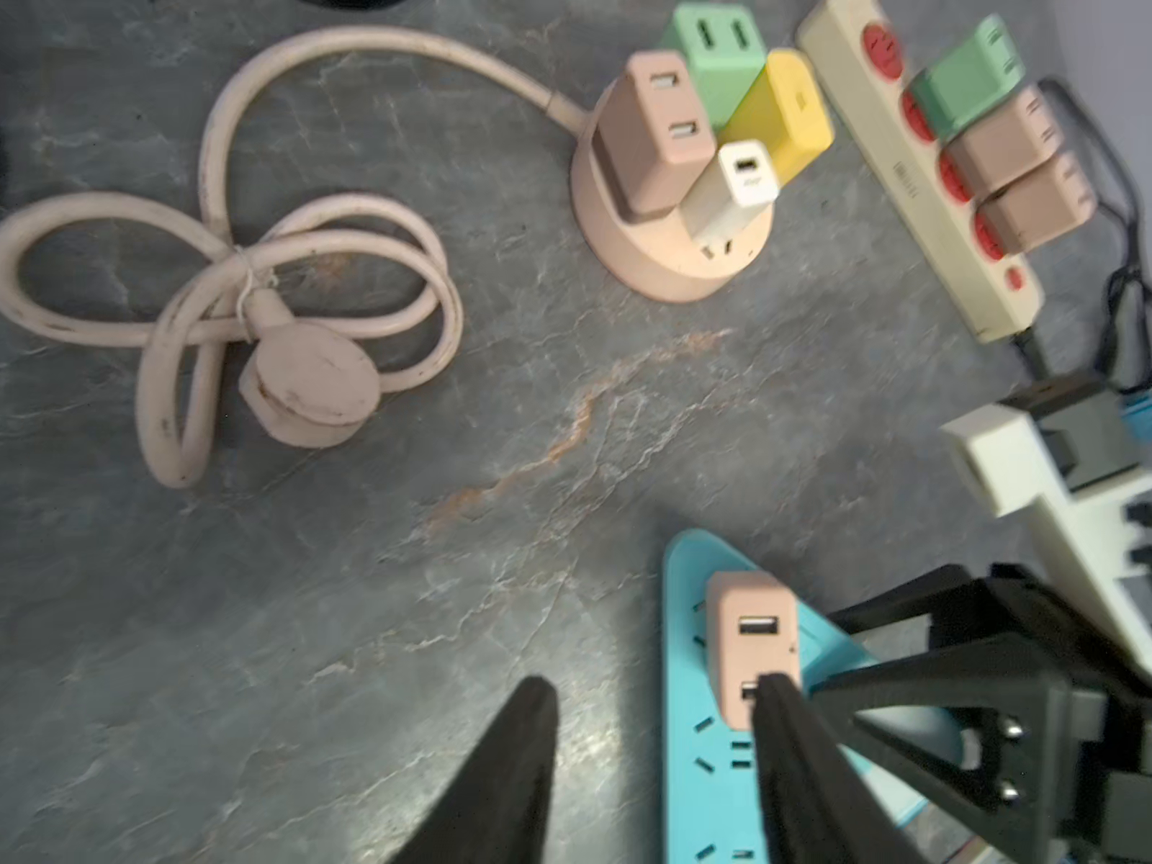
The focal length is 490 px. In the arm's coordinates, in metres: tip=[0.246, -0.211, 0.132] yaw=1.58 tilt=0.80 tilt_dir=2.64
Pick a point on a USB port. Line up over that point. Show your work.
USB port: at (757, 625)
Spot straight below the gripper: (518, 616)
Offset right in the picture ≈ 0.053 m
Offset up in the picture ≈ 0.005 m
Picture right, in the arm's axes = (cos(yaw), sin(yaw)) = (cos(1.58), sin(1.58)) = (-0.009, 1.000)
Picture up, in the arm's axes = (-sin(yaw), cos(yaw)) = (-1.000, -0.009)
Move = offset right × picture right + offset up × picture up = 0.053 × (-0.009, 1.000) + 0.005 × (-1.000, -0.009) = (-0.005, 0.053) m
Goal = tip + move = (0.246, -0.211) + (-0.005, 0.053) = (0.241, -0.158) m
Length of the move = √((-0.005)² + 0.053²) = 0.053 m
Lined up to begin with (within 0.02 m)? 0.053 ≥ 0.02, so no
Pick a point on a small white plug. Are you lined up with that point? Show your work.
Small white plug: at (734, 190)
Spot straight below the gripper: (518, 616)
Offset right in the picture ≈ 0.063 m
Offset up in the picture ≈ 0.156 m
Picture right, in the arm's axes = (cos(yaw), sin(yaw)) = (cos(1.58), sin(1.58)) = (-0.009, 1.000)
Picture up, in the arm's axes = (-sin(yaw), cos(yaw)) = (-1.000, -0.009)
Move = offset right × picture right + offset up × picture up = 0.063 × (-0.009, 1.000) + 0.156 × (-1.000, -0.009) = (-0.157, 0.062) m
Goal = tip + move = (0.246, -0.211) + (-0.157, 0.062) = (0.089, -0.149) m
Length of the move = √((-0.157)² + 0.062²) = 0.169 m
Lined up (within 0.02 m)? 0.169 ≥ 0.02, so no
